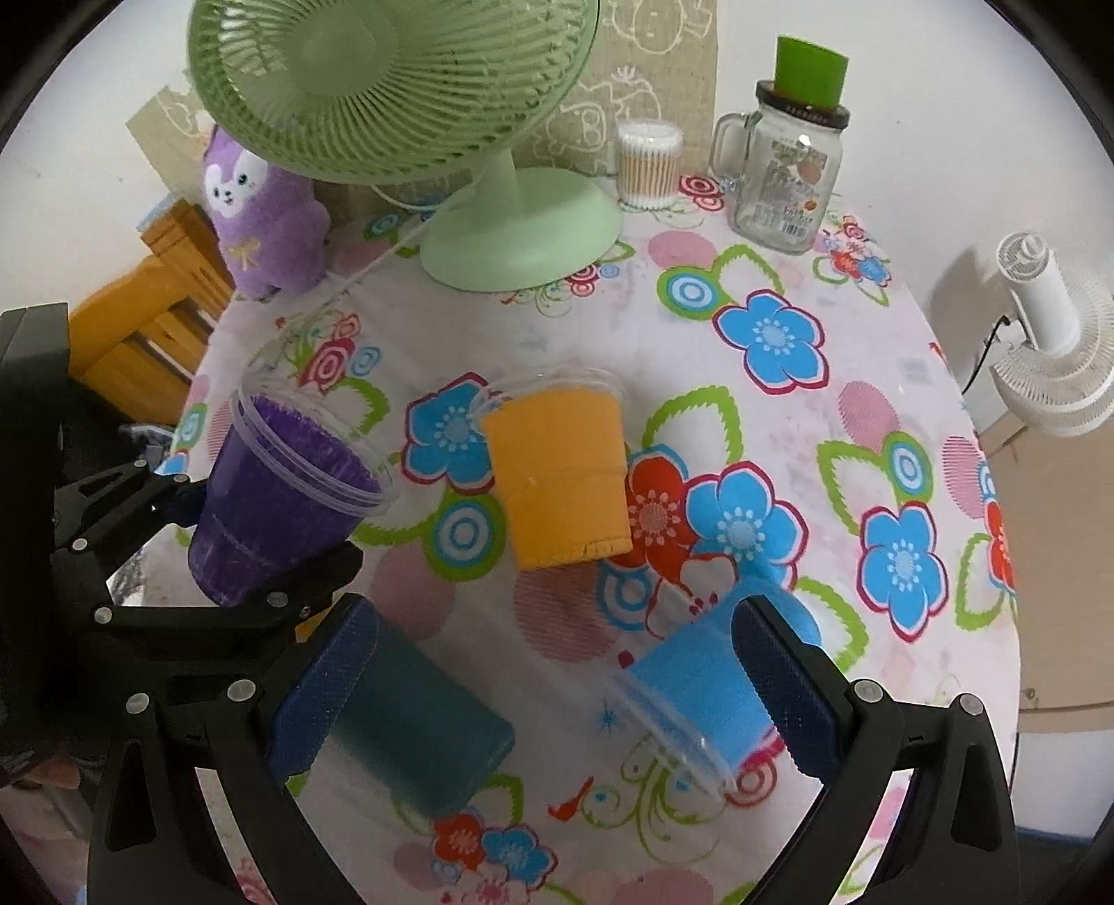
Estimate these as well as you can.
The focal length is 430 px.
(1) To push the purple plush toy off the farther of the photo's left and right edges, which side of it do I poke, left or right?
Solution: left
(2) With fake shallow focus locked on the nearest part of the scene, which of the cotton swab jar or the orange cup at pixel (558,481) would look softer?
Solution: the cotton swab jar
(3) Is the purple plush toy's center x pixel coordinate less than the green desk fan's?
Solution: yes
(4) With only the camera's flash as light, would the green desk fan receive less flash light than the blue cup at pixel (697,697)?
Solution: yes
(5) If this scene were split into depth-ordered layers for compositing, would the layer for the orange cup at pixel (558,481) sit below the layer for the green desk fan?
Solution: no
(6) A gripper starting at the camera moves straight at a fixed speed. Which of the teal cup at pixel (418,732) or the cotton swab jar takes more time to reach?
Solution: the cotton swab jar
